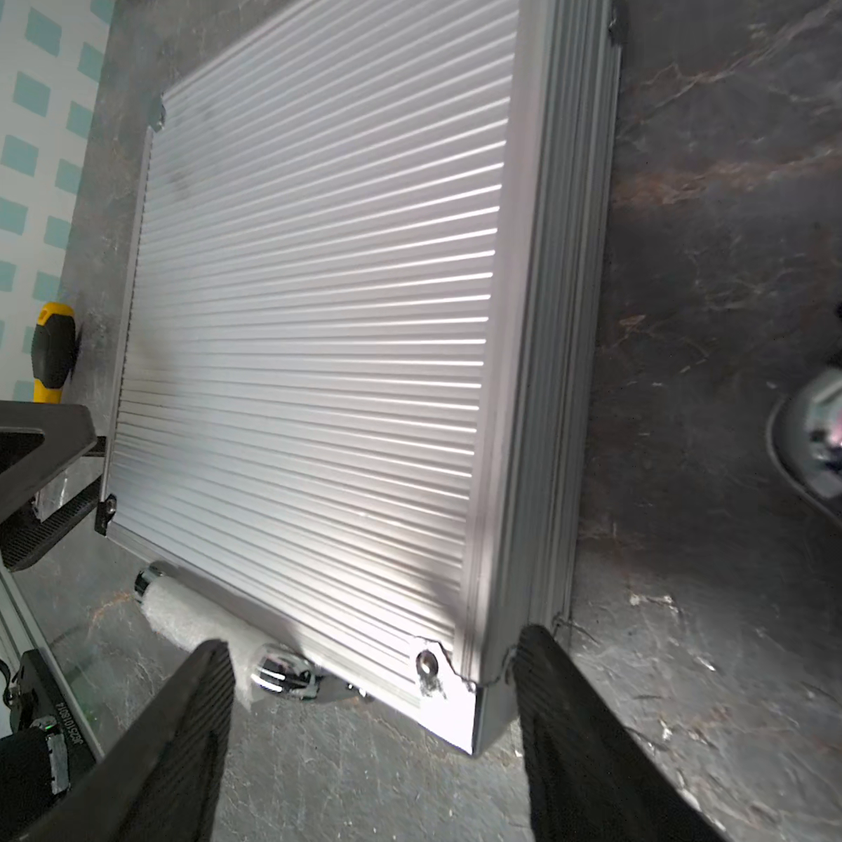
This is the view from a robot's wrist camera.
[request] Report the distance the yellow-handled screwdriver seen at (x=55, y=328) lies ahead of the fingertips along the gripper's heading.
[1] 548 millimetres
[2] 333 millimetres
[3] 901 millimetres
[reply] 2
[request] The gripper must shift which way to line up with the yellow-handled screwdriver seen at (x=55, y=328), left or right?
[1] left
[2] right
[reply] 1
